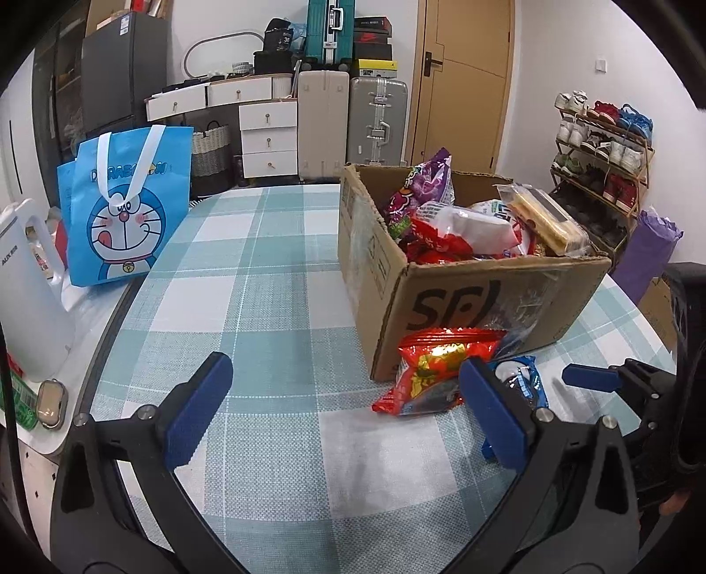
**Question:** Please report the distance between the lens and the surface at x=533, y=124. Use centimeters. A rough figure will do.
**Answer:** I'd estimate 186 cm.

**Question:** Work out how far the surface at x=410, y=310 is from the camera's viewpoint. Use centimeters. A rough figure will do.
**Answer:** Somewhere near 16 cm.

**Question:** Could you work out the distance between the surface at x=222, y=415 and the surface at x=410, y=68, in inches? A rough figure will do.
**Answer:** About 102 in apart.

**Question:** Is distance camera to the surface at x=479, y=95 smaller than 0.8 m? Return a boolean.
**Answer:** false

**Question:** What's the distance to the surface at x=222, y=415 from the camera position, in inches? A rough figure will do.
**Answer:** Around 7 in.

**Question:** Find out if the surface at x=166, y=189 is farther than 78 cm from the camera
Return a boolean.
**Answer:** false

